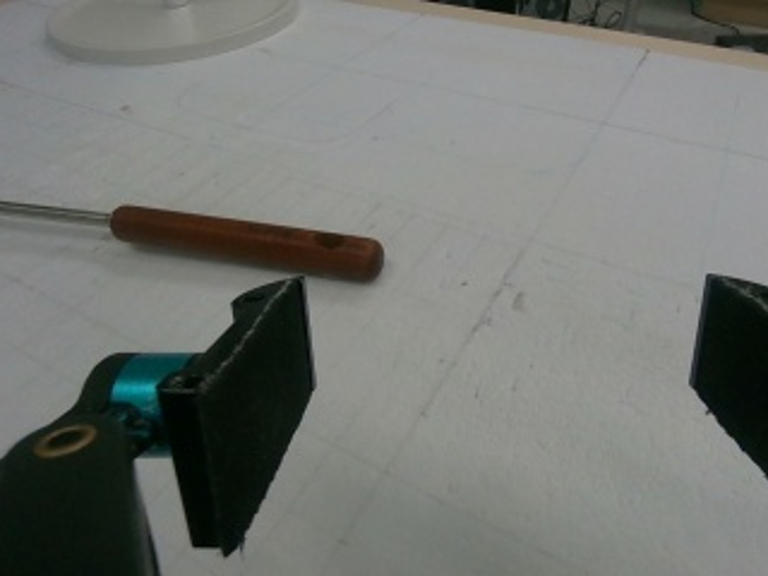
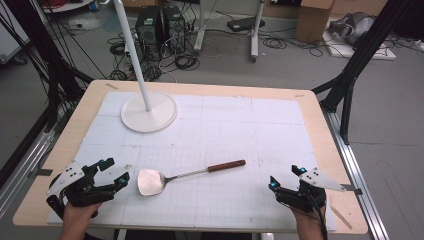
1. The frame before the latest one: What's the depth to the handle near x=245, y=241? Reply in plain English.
The camera is separated from the handle near x=245, y=241 by 0.226 m.
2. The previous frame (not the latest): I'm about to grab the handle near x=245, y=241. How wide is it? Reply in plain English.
To grasp the handle near x=245, y=241, the gripper must open about 0.019 m.
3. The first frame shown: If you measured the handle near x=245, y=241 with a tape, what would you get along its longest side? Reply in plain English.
The longest side of the handle near x=245, y=241 is approximately 0.127 m.
